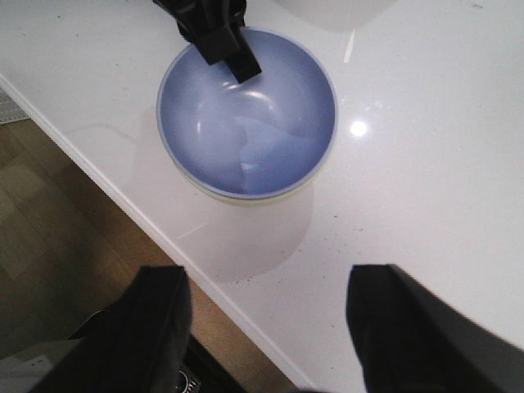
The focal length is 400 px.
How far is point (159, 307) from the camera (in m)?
0.092
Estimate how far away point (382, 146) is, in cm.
37.1
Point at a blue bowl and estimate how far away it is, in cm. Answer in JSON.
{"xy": [251, 139], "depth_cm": 35.8}
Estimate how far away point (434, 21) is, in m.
0.428
